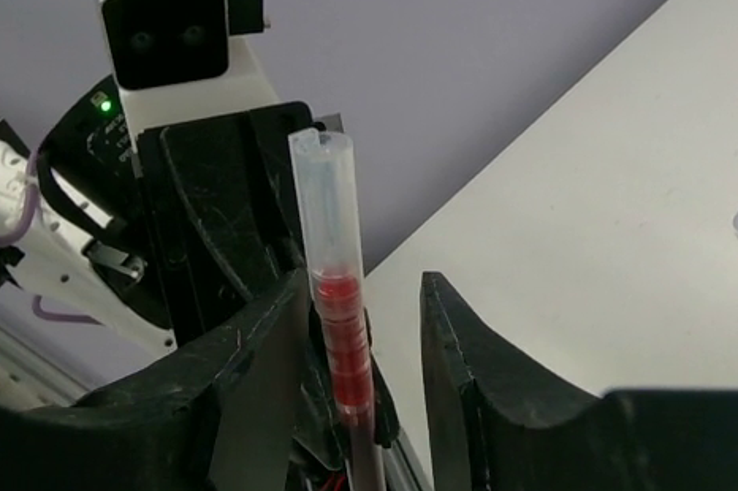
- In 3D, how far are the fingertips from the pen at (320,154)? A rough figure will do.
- ~4 cm
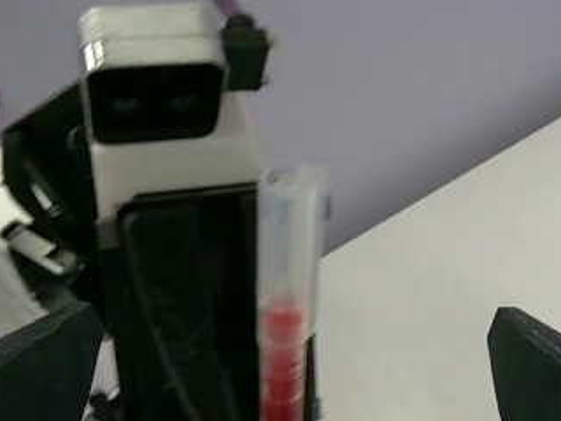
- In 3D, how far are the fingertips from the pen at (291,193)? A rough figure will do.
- ~3 cm
